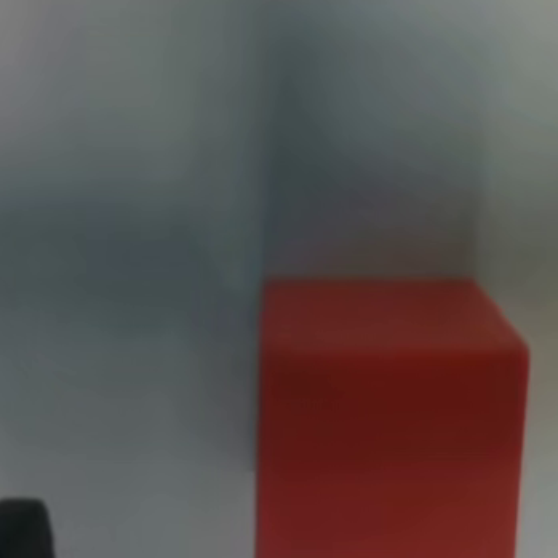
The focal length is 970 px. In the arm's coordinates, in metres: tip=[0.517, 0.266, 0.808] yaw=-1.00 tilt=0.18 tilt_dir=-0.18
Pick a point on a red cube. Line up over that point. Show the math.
Red cube: at (386, 438)
Going straight down, the gripper lands at: (409, 463)
Error right in the image ≈ -0.004 m
Error up in the image ≈ 0.004 m
Image right, in the arm's axes = (cos(yaw), sin(yaw)) = (cos(-1.00), sin(-1.00)) = (0.540, -0.841)
Image up, in the arm's axes = (-sin(yaw), cos(yaw)) = (0.841, 0.540)
Move = error right · image right + error up · image up = -0.004 · (0.540, -0.841) + 0.004 · (0.841, 0.540) = (0.001, 0.006) m
Target = tip + move = (0.517, 0.266) + (0.001, 0.006) = (0.518, 0.272) m
Length of the move = √(0.001² + 0.006²) = 0.006 m
Lined up before the move (within 0.02 m)? 0.006 < 0.02, so yes
